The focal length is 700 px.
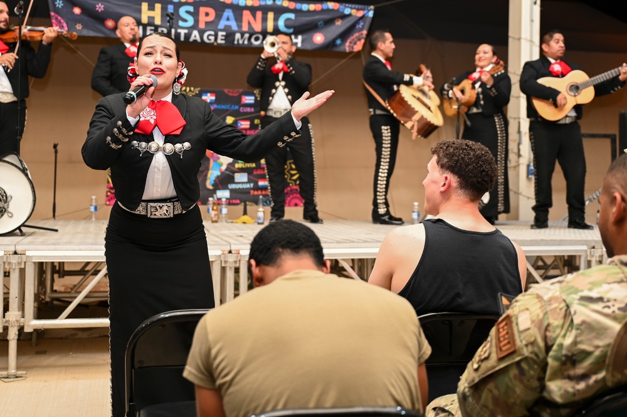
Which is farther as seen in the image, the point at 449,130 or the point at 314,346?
the point at 449,130

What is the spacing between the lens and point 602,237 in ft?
5.25

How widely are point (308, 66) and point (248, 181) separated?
170 cm

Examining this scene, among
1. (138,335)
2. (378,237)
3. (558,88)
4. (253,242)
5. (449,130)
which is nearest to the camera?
(253,242)

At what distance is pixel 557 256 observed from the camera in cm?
616

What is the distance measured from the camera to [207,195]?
8023 millimetres

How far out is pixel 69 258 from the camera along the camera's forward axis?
4.30 meters

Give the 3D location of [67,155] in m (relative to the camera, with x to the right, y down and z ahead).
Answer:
(-2.80, -0.60, 7.93)

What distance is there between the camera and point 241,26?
7.41 meters

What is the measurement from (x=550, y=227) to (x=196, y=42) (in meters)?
4.03

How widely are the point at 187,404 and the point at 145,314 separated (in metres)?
0.74

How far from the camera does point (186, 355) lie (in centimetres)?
199

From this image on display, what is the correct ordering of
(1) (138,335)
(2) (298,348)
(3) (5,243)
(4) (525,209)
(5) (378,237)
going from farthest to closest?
(4) (525,209) > (5) (378,237) > (3) (5,243) > (1) (138,335) > (2) (298,348)

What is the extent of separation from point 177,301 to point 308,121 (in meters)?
4.55

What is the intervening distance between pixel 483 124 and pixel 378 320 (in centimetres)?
582

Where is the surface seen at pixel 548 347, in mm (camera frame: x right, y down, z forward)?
(460, 272, 1365)

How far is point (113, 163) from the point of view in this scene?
2.67 metres

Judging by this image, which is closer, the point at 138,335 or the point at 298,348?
the point at 298,348

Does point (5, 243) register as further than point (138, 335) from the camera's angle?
Yes

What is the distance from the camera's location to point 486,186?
7.61 feet

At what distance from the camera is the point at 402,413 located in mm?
1249

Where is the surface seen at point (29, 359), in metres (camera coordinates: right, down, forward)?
(-1.81, 0.96, 4.45)

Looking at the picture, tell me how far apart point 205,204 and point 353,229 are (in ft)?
8.20
